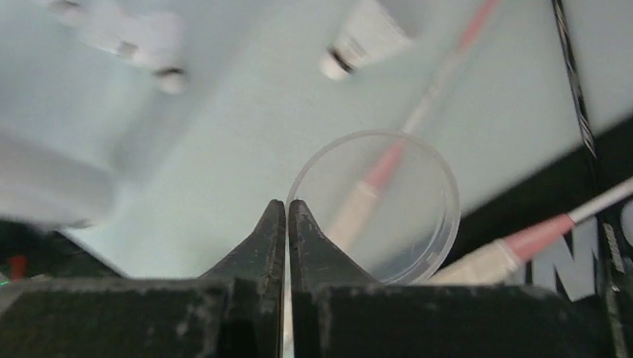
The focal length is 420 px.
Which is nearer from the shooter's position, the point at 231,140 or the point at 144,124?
the point at 231,140

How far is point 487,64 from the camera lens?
0.35 metres

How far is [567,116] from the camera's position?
0.33m

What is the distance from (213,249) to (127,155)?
151 millimetres

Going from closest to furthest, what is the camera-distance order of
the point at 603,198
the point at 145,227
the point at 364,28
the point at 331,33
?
the point at 603,198 < the point at 364,28 < the point at 331,33 < the point at 145,227

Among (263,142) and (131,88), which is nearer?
(263,142)

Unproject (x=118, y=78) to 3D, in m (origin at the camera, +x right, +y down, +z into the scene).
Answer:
(-0.233, -0.118, 0.465)

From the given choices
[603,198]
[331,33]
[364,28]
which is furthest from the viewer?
[331,33]

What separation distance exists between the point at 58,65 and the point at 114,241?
0.24 meters

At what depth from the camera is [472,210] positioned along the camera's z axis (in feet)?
1.13

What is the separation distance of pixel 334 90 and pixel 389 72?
0.05 m

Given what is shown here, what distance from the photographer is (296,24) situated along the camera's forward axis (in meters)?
0.41

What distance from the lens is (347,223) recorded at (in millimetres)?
370

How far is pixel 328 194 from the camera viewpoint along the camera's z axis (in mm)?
378

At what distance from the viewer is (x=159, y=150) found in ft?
1.44

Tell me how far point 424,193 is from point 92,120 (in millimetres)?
382

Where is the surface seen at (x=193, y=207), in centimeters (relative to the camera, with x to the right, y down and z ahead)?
(-12.6, 2.9, 41.7)

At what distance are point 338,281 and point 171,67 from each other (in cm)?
40.3

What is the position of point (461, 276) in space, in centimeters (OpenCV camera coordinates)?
(10.5, 7.1, 31.4)

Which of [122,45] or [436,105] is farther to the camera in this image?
[122,45]

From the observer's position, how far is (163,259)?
42.0 centimetres

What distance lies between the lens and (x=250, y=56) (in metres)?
0.42

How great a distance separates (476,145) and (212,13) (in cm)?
30.2
